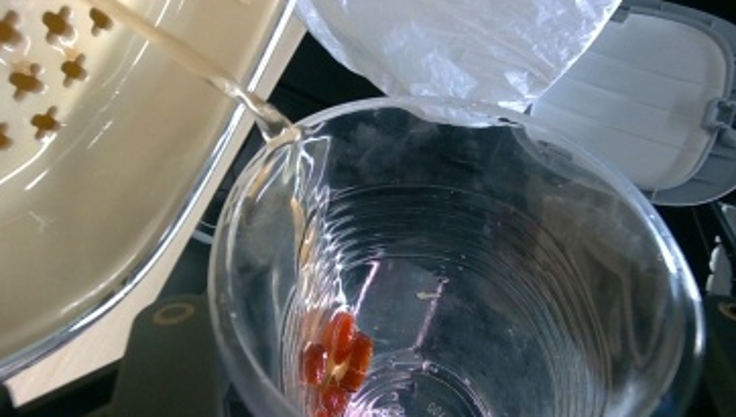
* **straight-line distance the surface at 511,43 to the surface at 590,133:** 196 millimetres
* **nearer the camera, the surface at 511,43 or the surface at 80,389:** the surface at 80,389
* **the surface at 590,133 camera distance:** 389 millimetres
